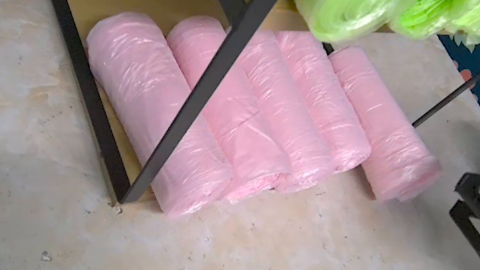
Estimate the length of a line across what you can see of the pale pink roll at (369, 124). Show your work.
Physical size ~ 12.1 cm
Edges: (336, 76), (417, 194)
Apparent size = sqrt((417 - 336)**2 + (194 - 76)**2) = 143 px
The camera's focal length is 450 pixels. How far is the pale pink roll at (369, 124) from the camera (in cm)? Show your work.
Depth = focal length * physical size / apparent size = 450 * 12.1 / 143 = 38.1 cm
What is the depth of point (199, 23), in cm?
34.6
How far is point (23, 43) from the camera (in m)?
0.33
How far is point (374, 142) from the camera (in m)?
0.39
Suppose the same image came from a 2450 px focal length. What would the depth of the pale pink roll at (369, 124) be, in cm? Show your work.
Depth = focal length * physical size / apparent size = 2450 * 12.1 / 143 = 207.3 cm
